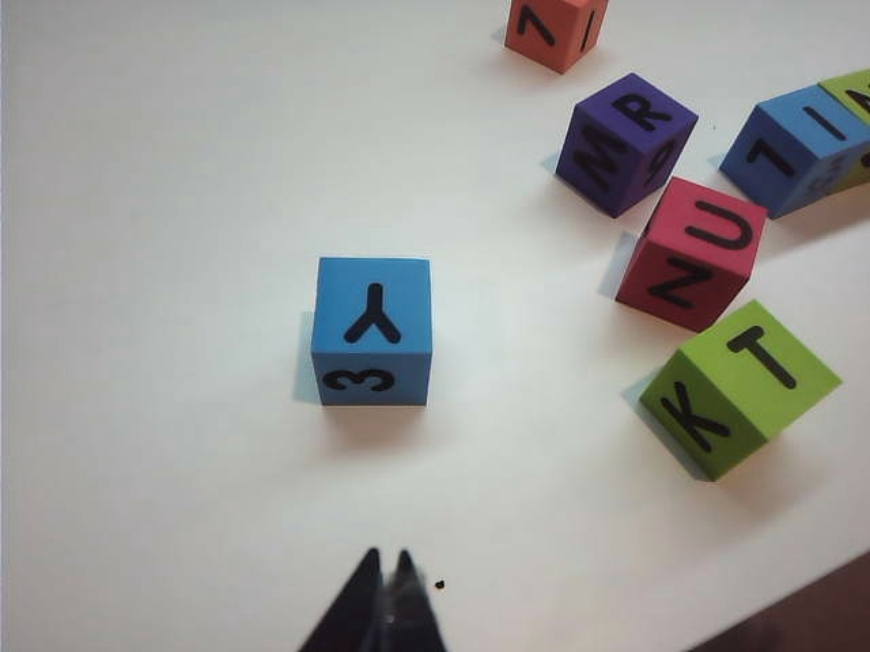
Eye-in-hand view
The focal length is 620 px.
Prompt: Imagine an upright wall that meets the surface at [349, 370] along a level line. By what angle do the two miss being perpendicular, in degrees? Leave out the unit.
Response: 90

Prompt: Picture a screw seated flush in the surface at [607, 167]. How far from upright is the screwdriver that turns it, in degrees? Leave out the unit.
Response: 88

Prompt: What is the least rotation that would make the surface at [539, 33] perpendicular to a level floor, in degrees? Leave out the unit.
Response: 2

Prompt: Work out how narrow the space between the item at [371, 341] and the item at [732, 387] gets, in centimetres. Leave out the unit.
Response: 10

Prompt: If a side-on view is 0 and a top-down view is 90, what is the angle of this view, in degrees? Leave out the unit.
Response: 57

